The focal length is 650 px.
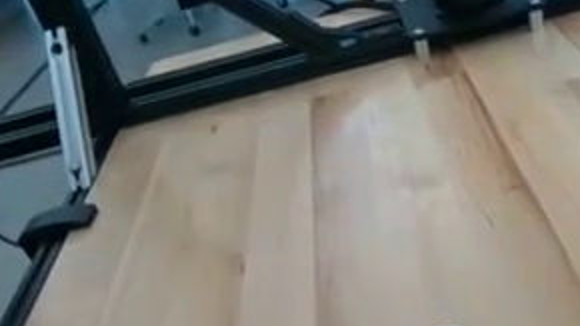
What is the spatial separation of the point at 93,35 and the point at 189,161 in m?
0.164

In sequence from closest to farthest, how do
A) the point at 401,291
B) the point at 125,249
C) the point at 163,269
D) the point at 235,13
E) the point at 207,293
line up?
the point at 401,291 → the point at 207,293 → the point at 163,269 → the point at 125,249 → the point at 235,13

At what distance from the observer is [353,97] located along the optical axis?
580 mm

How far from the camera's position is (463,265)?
35.0 cm

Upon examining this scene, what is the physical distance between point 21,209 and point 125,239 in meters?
0.201

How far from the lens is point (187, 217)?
48.5cm

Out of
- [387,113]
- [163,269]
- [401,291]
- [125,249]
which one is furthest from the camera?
[387,113]

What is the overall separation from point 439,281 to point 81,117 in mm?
384

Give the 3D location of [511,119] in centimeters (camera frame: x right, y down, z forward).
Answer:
(16.2, -3.2, 47.1)

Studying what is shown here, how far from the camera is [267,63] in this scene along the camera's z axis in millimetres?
663

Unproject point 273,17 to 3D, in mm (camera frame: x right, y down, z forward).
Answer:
(-14, -132, 625)

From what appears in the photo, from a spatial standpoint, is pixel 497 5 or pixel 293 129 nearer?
pixel 293 129

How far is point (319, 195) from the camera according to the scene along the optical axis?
45.7 centimetres

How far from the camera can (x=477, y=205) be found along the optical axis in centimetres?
39.3

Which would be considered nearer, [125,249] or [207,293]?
[207,293]

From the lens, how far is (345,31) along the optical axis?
64.2cm

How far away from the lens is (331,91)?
60.7 cm

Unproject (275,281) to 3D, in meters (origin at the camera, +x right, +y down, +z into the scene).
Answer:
(-0.008, 0.071, 0.387)

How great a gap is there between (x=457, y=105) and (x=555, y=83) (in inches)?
3.03

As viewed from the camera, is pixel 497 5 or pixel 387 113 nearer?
pixel 387 113

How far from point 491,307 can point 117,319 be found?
0.737 feet

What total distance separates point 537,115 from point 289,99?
0.238 meters

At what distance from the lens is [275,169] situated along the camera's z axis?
0.507 meters
